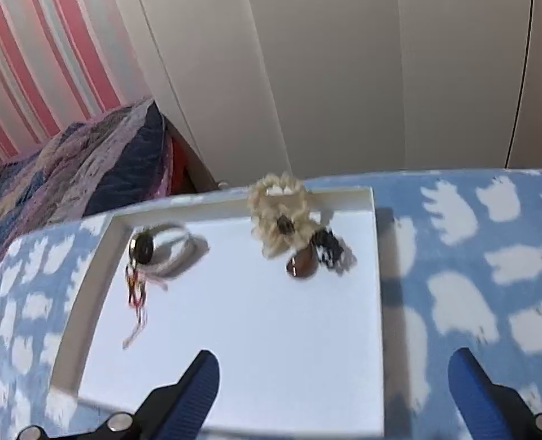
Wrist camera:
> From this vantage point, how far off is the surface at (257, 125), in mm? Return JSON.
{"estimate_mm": 1143}
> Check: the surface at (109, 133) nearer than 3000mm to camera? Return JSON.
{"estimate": true}
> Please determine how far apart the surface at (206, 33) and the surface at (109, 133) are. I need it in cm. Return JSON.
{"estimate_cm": 63.2}
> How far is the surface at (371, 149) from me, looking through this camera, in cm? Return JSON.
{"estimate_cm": 115.2}
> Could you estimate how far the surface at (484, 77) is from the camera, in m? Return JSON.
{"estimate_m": 0.867}
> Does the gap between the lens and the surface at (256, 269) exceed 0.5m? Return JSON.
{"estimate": false}
